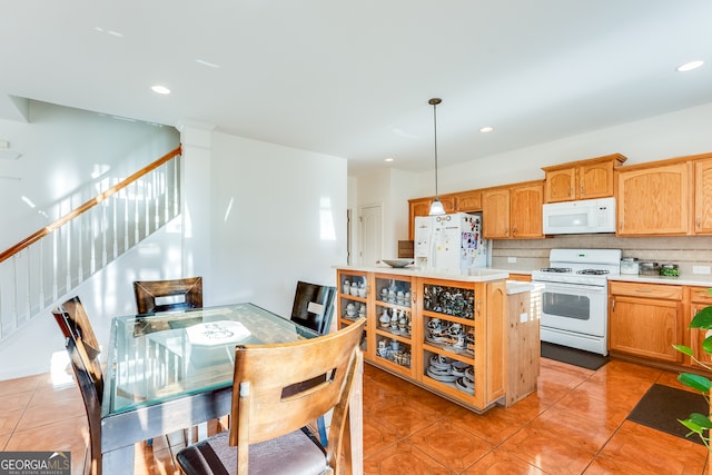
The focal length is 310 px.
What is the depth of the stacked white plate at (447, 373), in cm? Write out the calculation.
Edges: (426, 365), (474, 378)
Real span ≈ 40.8 cm
Span in the image = √((474 - 426)² + (378 - 365)²) = 50 px
Distance = focal length · real span / span in the image = 310 · 40.8 / 50 = 253.0 cm
